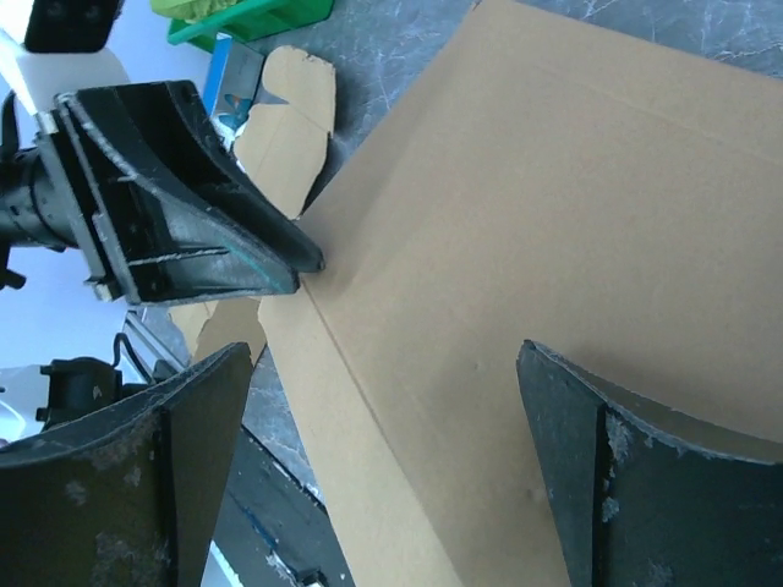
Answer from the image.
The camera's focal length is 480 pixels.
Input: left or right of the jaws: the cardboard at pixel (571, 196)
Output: right
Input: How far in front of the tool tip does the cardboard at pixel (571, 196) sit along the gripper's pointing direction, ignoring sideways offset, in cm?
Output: 6.4 cm
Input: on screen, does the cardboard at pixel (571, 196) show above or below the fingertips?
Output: above
